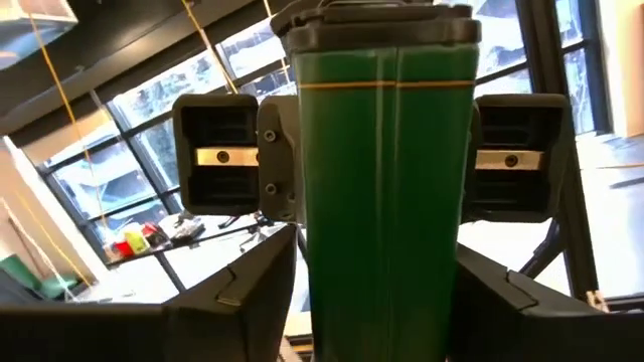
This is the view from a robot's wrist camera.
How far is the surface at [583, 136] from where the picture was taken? Close to 310.9 centimeters.
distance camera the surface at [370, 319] Looks like 7.5 centimeters.
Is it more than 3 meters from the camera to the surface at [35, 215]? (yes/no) yes
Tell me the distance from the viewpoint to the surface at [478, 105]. The camera is 16.0 centimeters from the surface at [478, 105].
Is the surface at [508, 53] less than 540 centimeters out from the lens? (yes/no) yes
